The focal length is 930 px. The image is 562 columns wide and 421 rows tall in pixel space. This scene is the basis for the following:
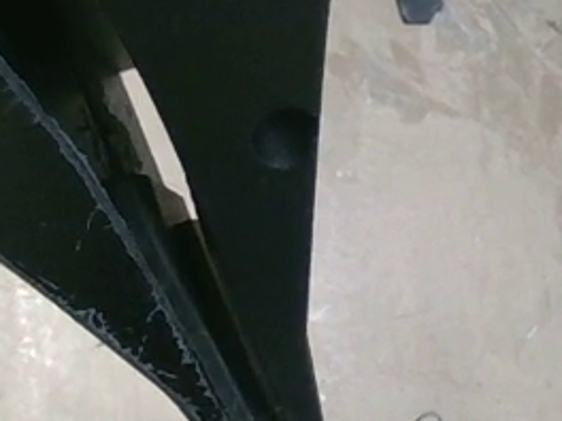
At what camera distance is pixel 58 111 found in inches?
3.76

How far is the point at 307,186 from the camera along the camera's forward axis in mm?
111

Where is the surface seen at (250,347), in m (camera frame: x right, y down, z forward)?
(-0.004, 0.020, 0.131)

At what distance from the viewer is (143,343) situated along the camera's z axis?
0.404ft

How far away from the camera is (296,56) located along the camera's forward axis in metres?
0.093

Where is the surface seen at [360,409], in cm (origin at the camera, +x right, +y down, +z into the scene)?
(3.6, 9.0, 40.8)

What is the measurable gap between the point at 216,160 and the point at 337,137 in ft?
1.178

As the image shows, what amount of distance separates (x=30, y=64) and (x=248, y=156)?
2.5 cm

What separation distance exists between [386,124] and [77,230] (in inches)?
14.71

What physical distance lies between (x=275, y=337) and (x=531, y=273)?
1.175 feet

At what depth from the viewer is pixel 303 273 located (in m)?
0.121

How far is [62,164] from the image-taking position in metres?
0.098

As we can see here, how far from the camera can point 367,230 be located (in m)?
0.443

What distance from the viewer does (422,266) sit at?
0.445 metres

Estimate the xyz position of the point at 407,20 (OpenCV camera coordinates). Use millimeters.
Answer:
(68, -100, 499)

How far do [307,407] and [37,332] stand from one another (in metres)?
0.264

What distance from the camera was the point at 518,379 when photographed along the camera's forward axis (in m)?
0.437
